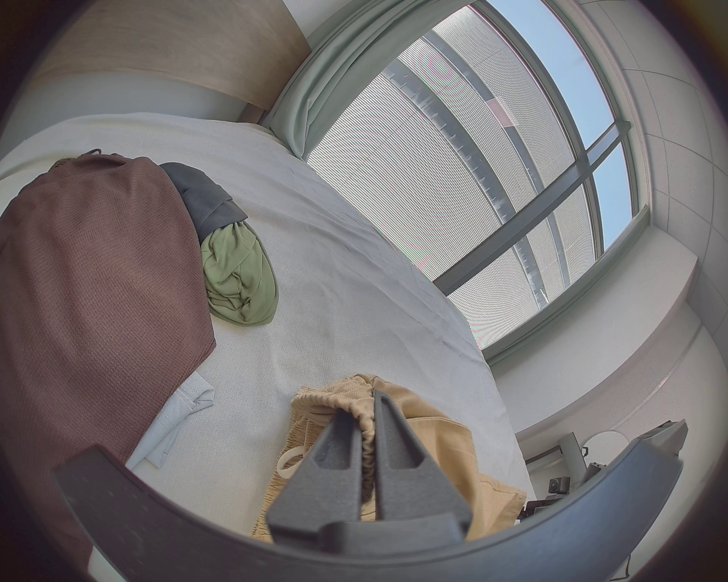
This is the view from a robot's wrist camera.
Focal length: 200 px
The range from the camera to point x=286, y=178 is 55.3 centimeters.
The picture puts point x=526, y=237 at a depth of 118.1 centimeters.
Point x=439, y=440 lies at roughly 11.3 centimeters from the camera.
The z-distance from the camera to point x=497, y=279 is 138.3 centimeters.
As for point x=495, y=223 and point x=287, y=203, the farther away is point x=495, y=223.
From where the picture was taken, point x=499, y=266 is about 132.0 centimeters away.
